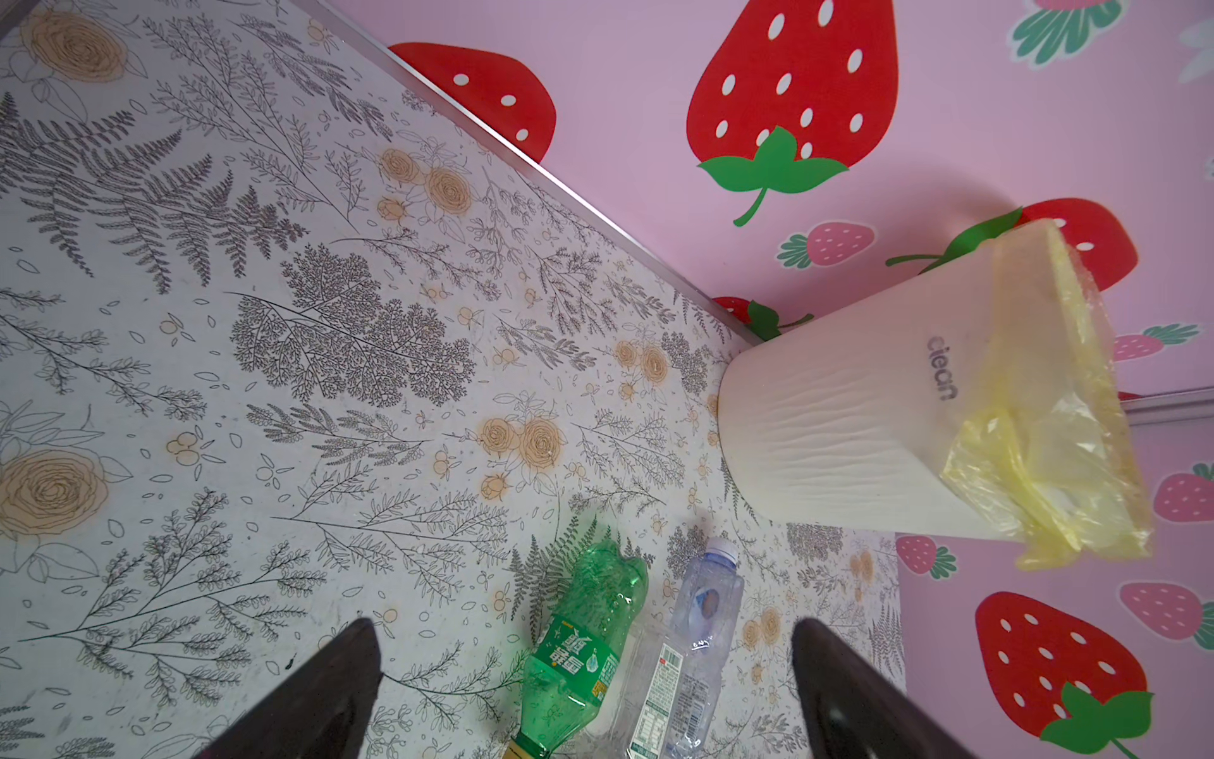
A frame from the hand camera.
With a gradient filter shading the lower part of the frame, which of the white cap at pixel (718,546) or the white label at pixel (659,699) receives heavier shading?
the white label
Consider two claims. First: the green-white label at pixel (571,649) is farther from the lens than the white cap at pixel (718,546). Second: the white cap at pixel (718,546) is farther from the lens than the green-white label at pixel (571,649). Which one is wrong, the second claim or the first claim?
the first claim
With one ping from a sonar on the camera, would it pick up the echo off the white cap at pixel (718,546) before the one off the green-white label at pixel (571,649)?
no
